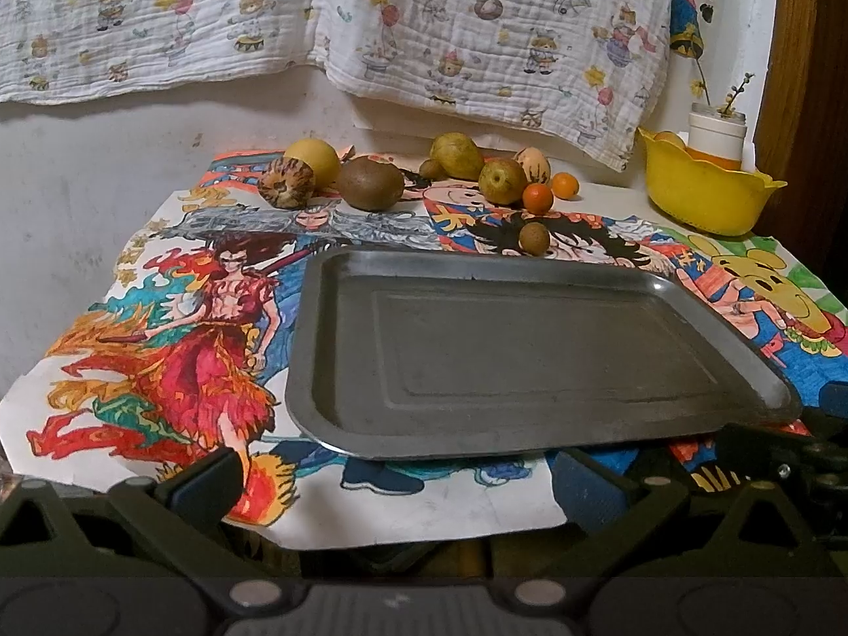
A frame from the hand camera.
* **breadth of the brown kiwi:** 64 mm
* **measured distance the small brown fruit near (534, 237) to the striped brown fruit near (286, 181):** 227 mm
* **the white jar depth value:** 467 mm
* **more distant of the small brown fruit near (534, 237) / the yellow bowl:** The yellow bowl
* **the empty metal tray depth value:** 195 mm
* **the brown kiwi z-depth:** 433 mm
